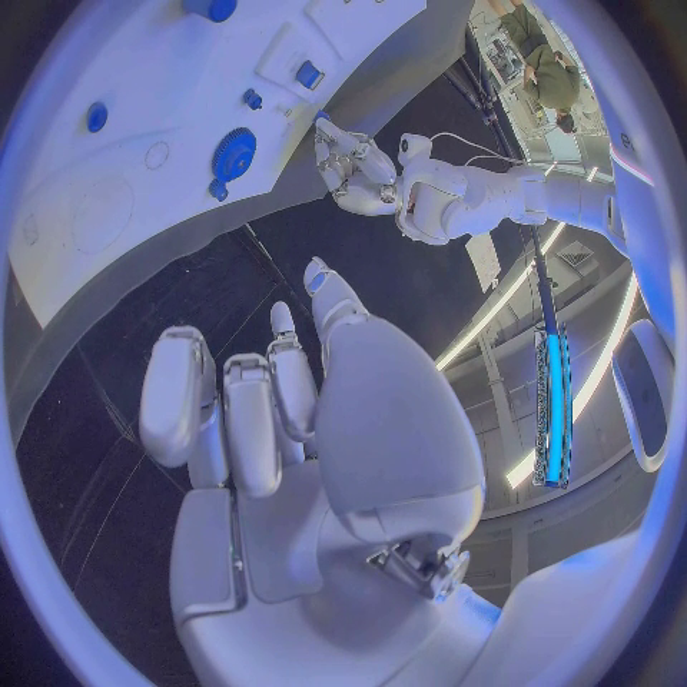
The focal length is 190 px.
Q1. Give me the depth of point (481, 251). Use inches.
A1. 38.1 inches.

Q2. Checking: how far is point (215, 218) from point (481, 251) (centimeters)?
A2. Around 135.4 centimeters.

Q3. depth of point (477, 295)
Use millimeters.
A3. Depth: 1074 millimeters.

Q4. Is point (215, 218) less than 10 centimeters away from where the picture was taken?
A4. no

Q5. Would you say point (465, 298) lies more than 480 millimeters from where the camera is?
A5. yes

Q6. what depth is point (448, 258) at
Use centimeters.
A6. I'd say 98.5 centimeters.

